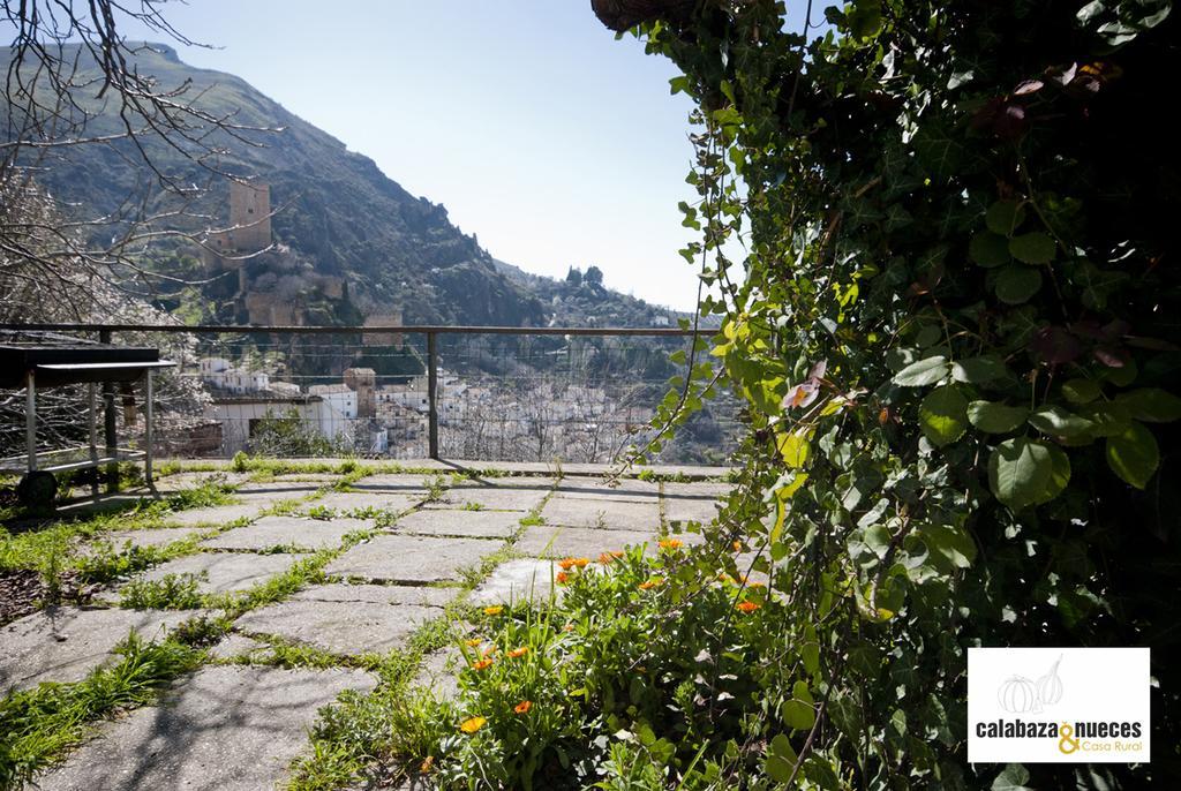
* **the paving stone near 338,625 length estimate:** 0.61 meters
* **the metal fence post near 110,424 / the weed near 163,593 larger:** the metal fence post
